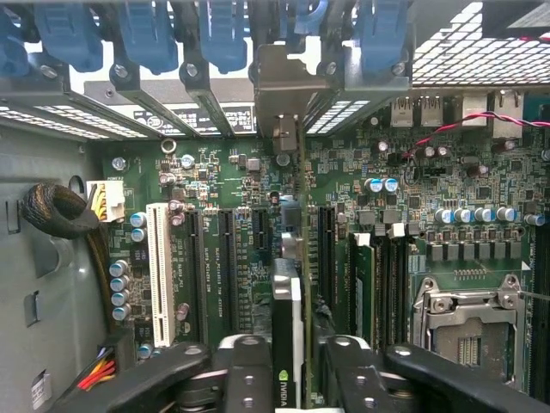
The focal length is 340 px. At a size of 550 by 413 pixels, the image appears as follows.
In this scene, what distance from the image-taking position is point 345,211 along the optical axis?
21.3 cm

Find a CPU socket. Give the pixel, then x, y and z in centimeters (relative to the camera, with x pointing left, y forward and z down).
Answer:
(468, 319), at (-12.7, 21.9, 7.1)

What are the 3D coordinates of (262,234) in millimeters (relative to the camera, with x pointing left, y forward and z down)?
(7, 208, 15)

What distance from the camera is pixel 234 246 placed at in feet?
0.694

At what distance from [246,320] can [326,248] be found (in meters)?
0.069

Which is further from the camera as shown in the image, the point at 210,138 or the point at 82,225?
the point at 210,138

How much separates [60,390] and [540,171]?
0.306 meters

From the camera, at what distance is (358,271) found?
0.669 feet

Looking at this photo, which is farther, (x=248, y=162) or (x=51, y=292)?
(x=248, y=162)

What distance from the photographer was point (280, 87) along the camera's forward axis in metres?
0.100

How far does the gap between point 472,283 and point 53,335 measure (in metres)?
0.246

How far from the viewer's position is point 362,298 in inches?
7.96

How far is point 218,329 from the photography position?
0.216 m

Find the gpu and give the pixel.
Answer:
(288, 292)

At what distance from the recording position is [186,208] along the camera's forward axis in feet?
0.679

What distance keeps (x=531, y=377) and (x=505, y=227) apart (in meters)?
0.105

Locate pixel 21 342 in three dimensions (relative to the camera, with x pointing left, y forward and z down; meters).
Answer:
(0.109, 0.145, 0.057)

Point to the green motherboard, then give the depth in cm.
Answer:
(215, 172), 20.9 cm

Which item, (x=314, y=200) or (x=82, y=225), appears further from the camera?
(x=314, y=200)

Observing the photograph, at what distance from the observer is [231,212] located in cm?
21.0
